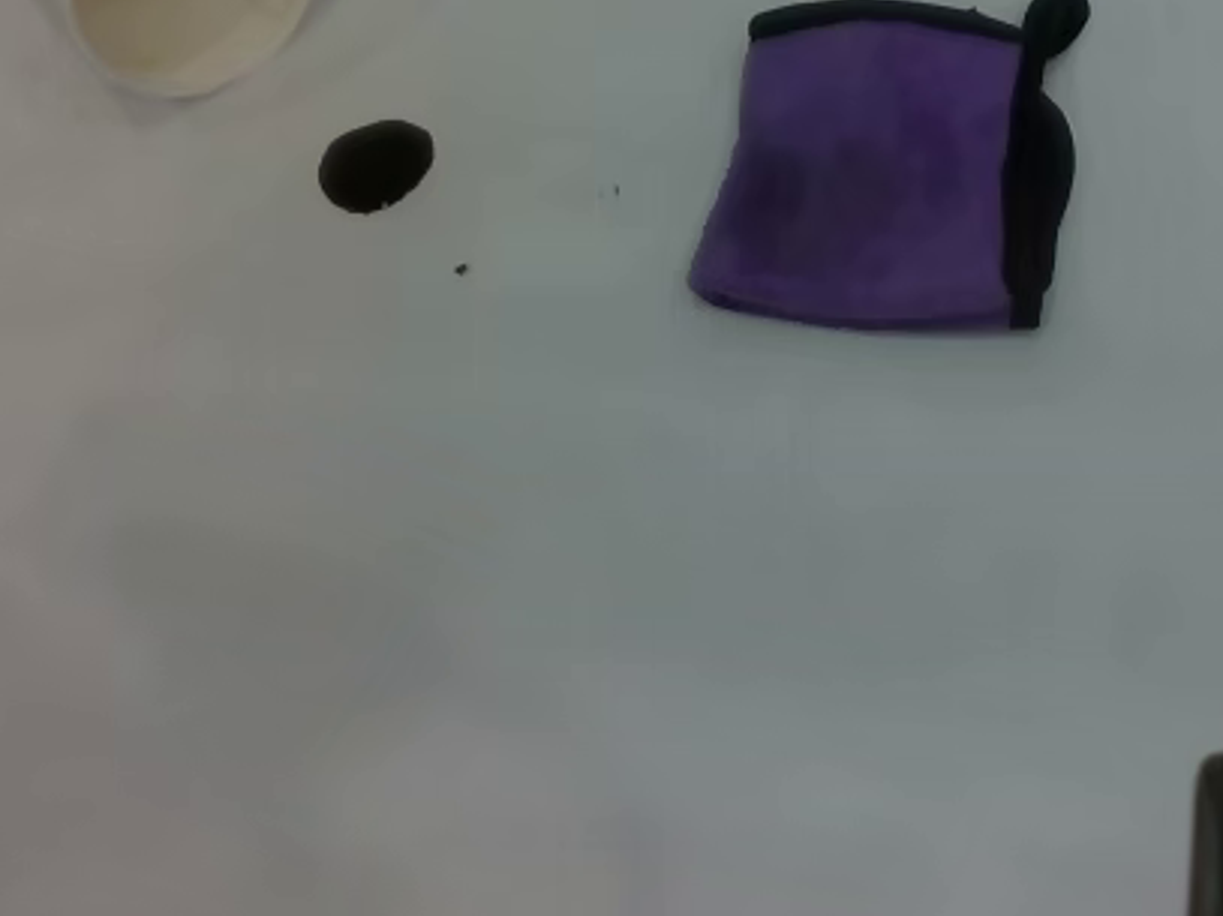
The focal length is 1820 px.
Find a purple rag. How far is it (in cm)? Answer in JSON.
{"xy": [893, 193], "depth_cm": 58.5}
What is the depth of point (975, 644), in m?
0.512
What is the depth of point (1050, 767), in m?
0.493
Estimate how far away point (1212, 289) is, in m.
0.566
